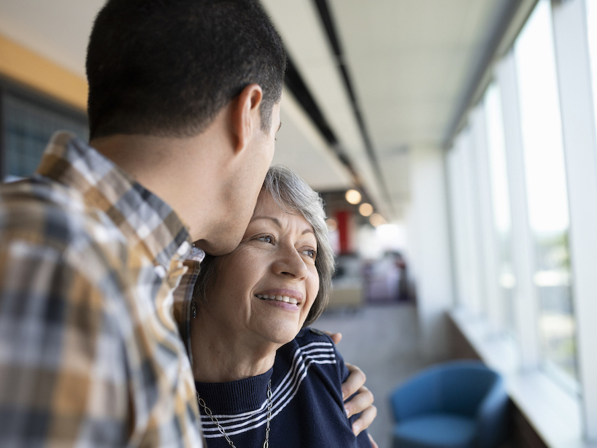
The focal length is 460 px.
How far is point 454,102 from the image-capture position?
5787mm

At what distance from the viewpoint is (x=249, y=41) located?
0.82m

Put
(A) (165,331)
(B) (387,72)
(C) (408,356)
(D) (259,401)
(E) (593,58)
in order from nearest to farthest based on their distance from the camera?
(A) (165,331)
(D) (259,401)
(E) (593,58)
(B) (387,72)
(C) (408,356)

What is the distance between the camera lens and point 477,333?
19.6ft

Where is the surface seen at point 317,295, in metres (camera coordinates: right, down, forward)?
(0.06, 0.24, 1.53)

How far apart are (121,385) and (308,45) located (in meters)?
3.91

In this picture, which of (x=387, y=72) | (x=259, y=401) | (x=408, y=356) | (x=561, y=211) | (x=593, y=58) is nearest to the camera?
(x=259, y=401)

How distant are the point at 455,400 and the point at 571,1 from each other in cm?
295

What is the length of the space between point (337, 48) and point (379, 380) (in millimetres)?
4197

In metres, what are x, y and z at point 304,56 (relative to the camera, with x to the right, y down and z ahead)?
(0.06, -1.54, 4.25)

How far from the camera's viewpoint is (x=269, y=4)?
10.4ft

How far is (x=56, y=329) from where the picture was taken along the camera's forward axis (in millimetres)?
462

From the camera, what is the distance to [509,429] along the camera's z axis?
3.50 meters

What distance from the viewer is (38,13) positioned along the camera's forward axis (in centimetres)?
316

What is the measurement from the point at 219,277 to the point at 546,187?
10.2 feet

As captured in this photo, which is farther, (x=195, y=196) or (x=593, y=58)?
(x=593, y=58)

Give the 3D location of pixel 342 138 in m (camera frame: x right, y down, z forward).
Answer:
(0.73, -1.41, 7.60)

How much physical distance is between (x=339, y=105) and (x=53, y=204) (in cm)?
547

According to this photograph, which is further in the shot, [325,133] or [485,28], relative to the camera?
[325,133]

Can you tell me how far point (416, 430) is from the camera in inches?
133

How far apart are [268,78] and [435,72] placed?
428 cm

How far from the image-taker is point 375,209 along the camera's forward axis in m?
26.4
